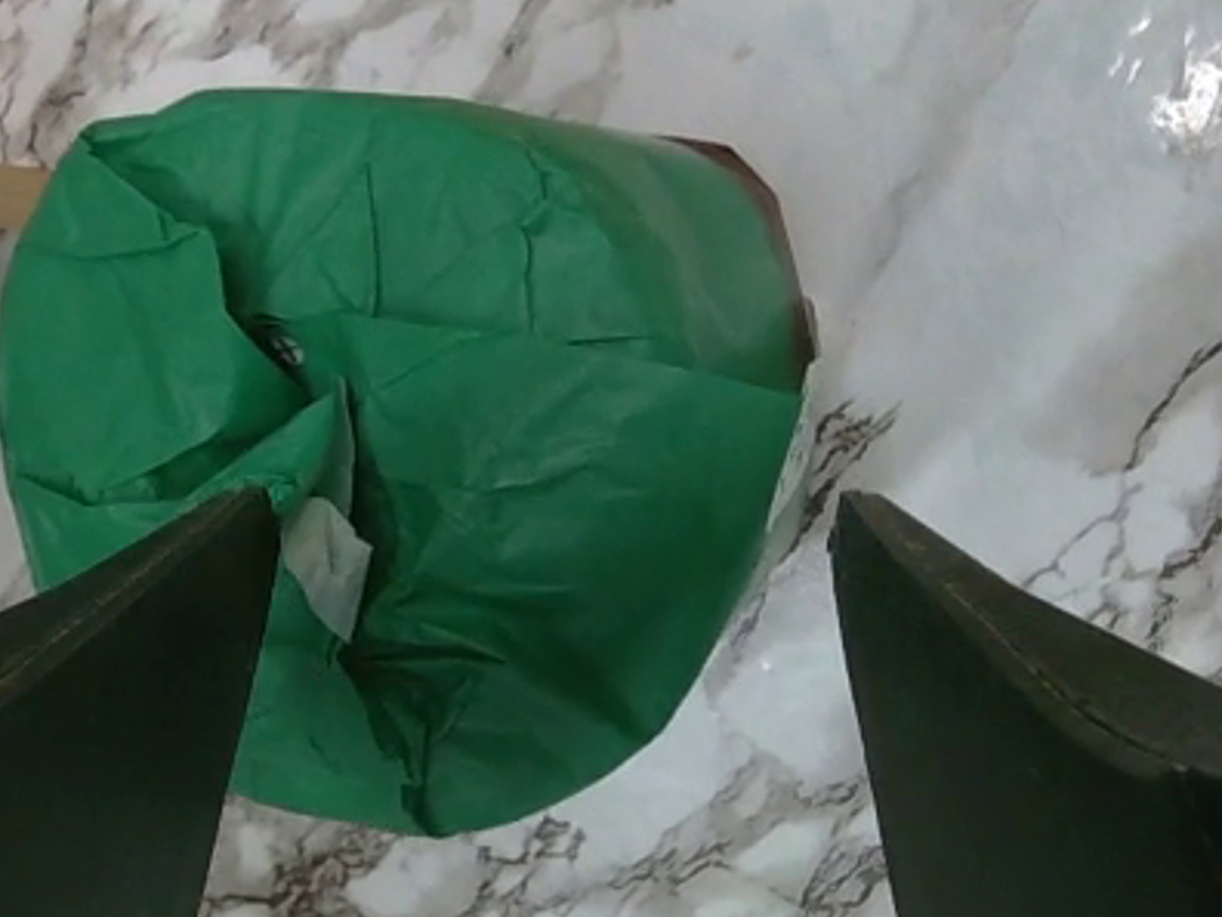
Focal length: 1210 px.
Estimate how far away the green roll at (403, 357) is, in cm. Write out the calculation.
True size: about 9.7 cm
Edge pixels: (359, 821), (428, 99)
Size in pixels = sqrt((428 - 359)^2 + (821 - 99)^2) = 725 px
Depth = focal length * true size / size in pixels = 1210 * 9.7 / 725 = 16.2 cm
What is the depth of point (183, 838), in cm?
11.9
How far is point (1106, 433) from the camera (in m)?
0.235
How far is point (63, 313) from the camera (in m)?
0.178
